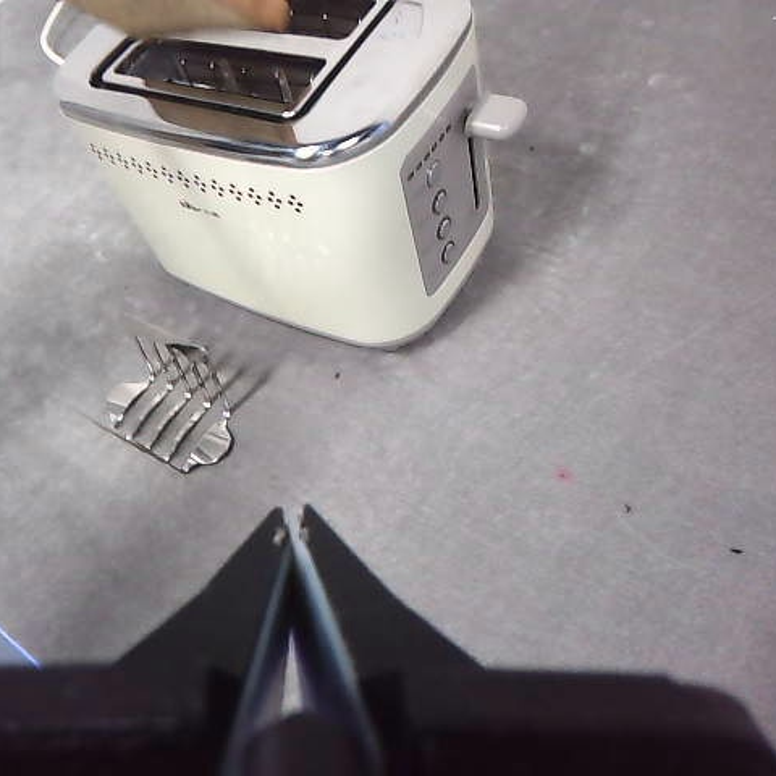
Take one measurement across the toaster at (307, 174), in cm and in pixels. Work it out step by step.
Actual span ≈ 23.9 cm
Edge pixels: (107, 174), (489, 174)
Span in the image = 489 - 107 = 382 px
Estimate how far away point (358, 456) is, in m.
0.454
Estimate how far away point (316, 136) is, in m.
0.350
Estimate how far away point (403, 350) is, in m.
0.487
